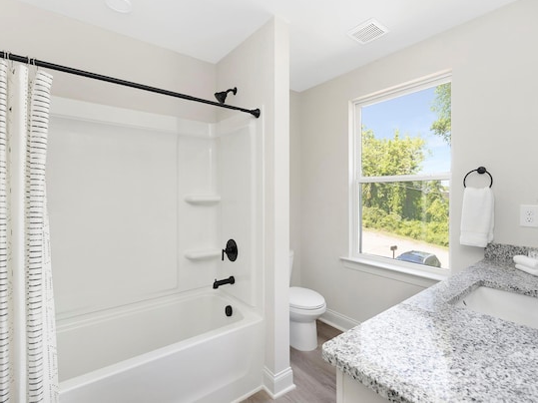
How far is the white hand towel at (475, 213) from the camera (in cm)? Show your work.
Opposite edges: (478, 188), (476, 246)
Actual span: about 36.1 cm
Span in the image = sqrt((478 - 476)^2 + (246 - 188)^2) = 58 px
Focal length: about 280 px
Depth = focal length * actual span / span in the image = 280 * 36.1 / 58 = 174.3 cm
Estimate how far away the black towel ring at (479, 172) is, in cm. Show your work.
Opposite edges: (463, 178), (493, 177)
Actual span: about 19.0 cm
Span in the image = sqrt((493 - 463)^2 + (178 - 177)^2) = 30 px
Depth = focal length * actual span / span in the image = 280 * 19.0 / 30 = 177.3 cm
